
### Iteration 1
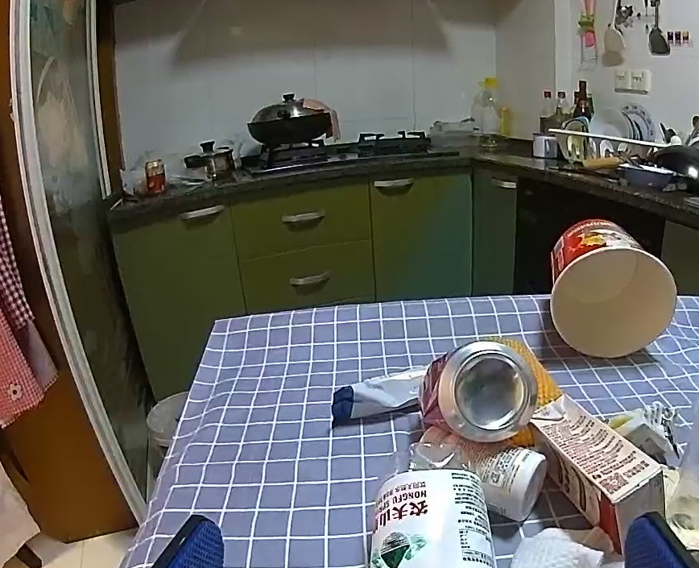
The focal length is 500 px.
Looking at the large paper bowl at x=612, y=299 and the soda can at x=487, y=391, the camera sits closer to the soda can.

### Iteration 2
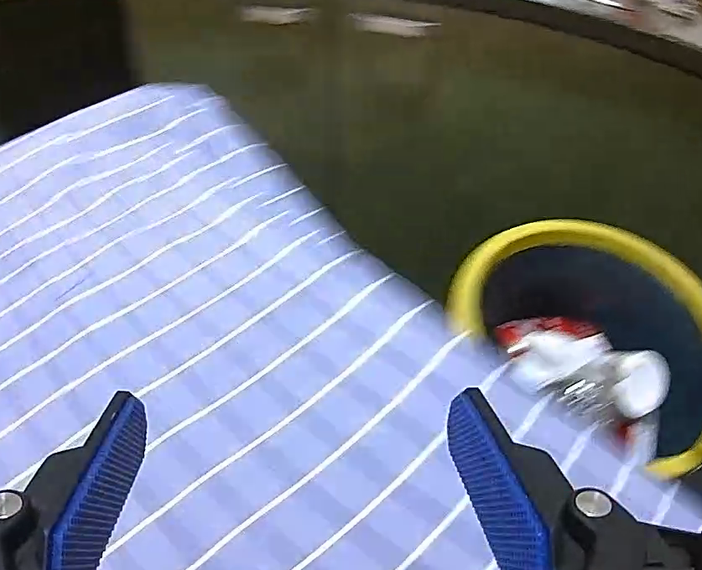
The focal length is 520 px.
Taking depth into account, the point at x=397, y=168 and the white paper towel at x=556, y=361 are 50.6 cm apart.
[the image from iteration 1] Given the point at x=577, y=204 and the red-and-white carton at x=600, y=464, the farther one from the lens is the point at x=577, y=204.
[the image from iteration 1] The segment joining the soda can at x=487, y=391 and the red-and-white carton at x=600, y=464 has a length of 8.3 cm.
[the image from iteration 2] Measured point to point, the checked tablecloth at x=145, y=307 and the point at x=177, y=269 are 3.3 cm apart.
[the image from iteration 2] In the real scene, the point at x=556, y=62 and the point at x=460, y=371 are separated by 50.9 cm, point to point.
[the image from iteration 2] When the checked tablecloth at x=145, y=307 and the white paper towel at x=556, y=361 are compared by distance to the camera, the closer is the checked tablecloth.
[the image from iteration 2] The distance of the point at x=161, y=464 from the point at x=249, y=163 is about 26.8 cm.
